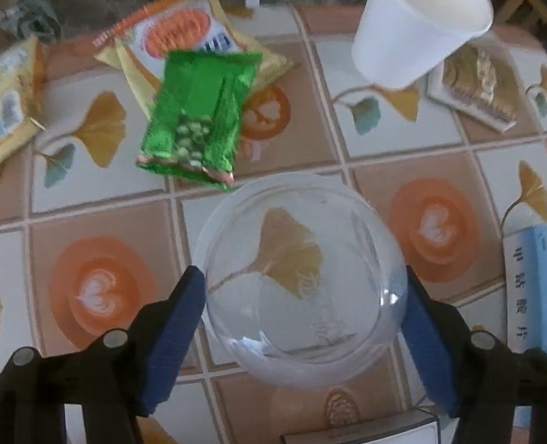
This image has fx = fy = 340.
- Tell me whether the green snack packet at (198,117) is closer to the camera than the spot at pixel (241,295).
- no
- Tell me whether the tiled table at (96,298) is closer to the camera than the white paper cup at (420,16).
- no
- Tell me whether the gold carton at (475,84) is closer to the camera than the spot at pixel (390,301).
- no
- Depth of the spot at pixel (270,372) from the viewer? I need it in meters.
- around 0.109 m
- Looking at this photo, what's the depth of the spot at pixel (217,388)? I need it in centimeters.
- around 15.9 cm
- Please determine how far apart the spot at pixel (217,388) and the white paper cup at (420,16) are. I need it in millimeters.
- around 213 mm
